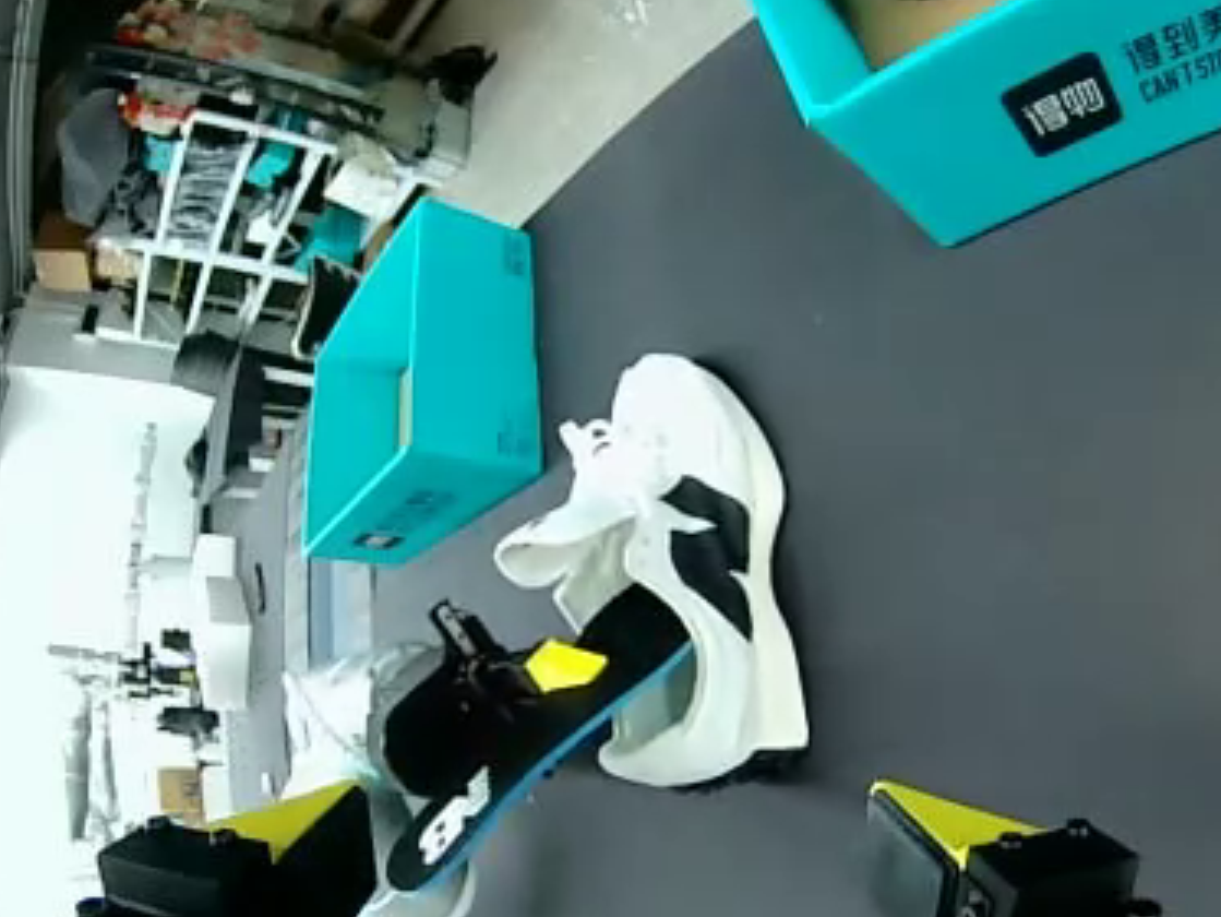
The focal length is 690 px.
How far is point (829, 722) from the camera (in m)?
0.387
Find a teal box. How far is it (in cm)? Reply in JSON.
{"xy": [427, 374], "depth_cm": 58.5}
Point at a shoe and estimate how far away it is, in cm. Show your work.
Location: (675, 505)
Edges: (590, 424), (767, 761)
Apparent size = sqrt((767 - 590)^2 + (761 - 424)^2) = 381 px
Actual size ≈ 24.3 cm
Depth = focal length * actual size / apparent size = 690 * 24.3 / 381 = 44.0 cm
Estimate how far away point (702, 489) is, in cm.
41.6
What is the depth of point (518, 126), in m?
2.563
